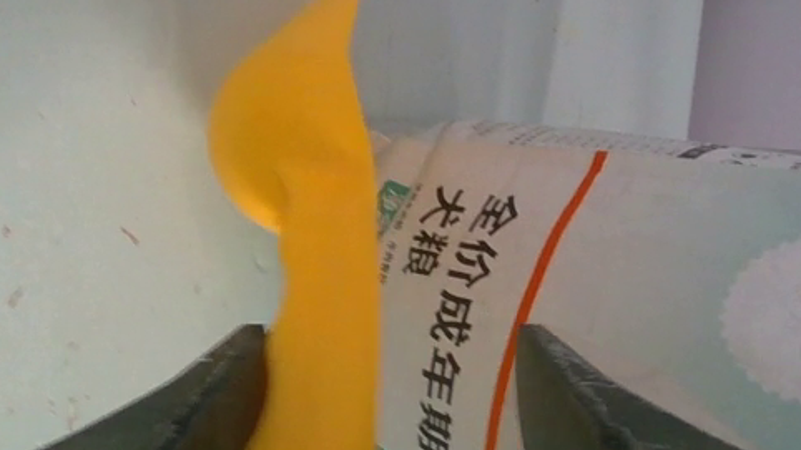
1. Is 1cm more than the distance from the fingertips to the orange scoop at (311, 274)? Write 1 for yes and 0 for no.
0
